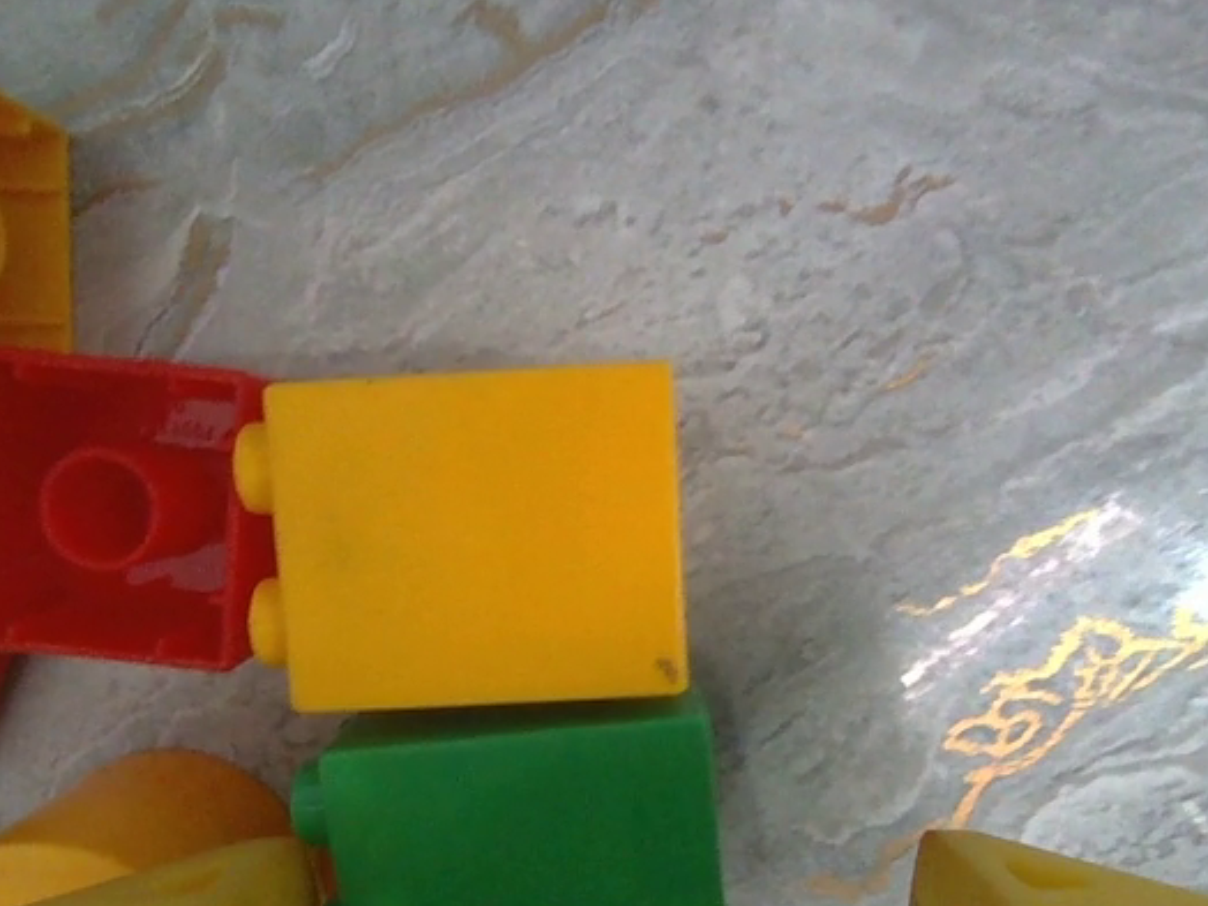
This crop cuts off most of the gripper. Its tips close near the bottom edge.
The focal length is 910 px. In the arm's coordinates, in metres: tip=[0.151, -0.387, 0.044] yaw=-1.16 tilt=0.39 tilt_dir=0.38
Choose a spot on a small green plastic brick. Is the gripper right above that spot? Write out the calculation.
Small green plastic brick: at (515, 867)
Spot straight below the gripper: (609, 885)
Gap right in the picture ~ -0.009 m
Gap up in the picture ~ 0.004 m
Picture right, in the arm's axes = (cos(yaw), sin(yaw)) = (cos(-1.16), sin(-1.16)) = (0.399, -0.917)
Picture up, in the arm's axes = (-sin(yaw), cos(yaw)) = (0.917, 0.399)
Move = gap right * picture right + gap up * picture up = -0.009 * (0.399, -0.917) + 0.004 * (0.917, 0.399) = (0.000, 0.010) m
Goal = tip + move = (0.151, -0.387) + (0.000, 0.010) = (0.151, -0.377) m
Distance to move = sqrt(0.000**2 + 0.010**2) = 0.010 m
Lined up (within 0.02 m)? 0.010 < 0.02, so yes
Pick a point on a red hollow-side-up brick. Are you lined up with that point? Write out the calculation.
Red hollow-side-up brick: at (91, 510)
Spot straight below the gripper: (609, 885)
Gap right in the picture ~ -0.056 m
Gap up in the picture ~ 0.039 m
Picture right, in the arm's axes = (cos(yaw), sin(yaw)) = (cos(-1.16), sin(-1.16)) = (0.399, -0.917)
Picture up, in the arm's axes = (-sin(yaw), cos(yaw)) = (0.917, 0.399)
Move = gap right * picture right + gap up * picture up = -0.056 * (0.399, -0.917) + 0.039 * (0.917, 0.399) = (0.013, 0.067) m
Goal = tip + move = (0.151, -0.387) + (0.013, 0.067) = (0.164, -0.320) m
Distance to move = sqrt(0.013**2 + 0.067**2) = 0.068 m
Lined up (within 0.02 m)? 0.068 >= 0.02, so no
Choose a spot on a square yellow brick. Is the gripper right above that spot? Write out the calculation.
Square yellow brick: at (480, 533)
Spot straight below the gripper: (609, 885)
Gap right in the picture ~ -0.013 m
Gap up in the picture ~ 0.036 m
Picture right, in the arm's axes = (cos(yaw), sin(yaw)) = (cos(-1.16), sin(-1.16)) = (0.399, -0.917)
Picture up, in the arm's axes = (-sin(yaw), cos(yaw)) = (0.917, 0.399)
Move = gap right * picture right + gap up * picture up = -0.013 * (0.399, -0.917) + 0.036 * (0.917, 0.399) = (0.028, 0.026) m
Goal = tip + move = (0.151, -0.387) + (0.028, 0.026) = (0.179, -0.361) m
Distance to move = sqrt(0.028**2 + 0.026**2) = 0.038 m
Lined up (within 0.02 m)? 0.038 >= 0.02, so no
